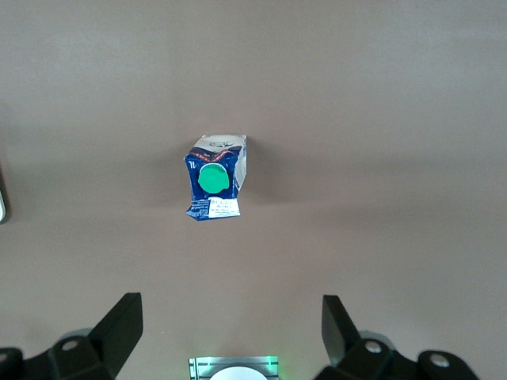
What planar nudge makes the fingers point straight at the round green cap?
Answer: About 1.3 inches left and 2.1 inches up.
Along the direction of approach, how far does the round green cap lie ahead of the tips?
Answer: Estimated 7.2 inches.
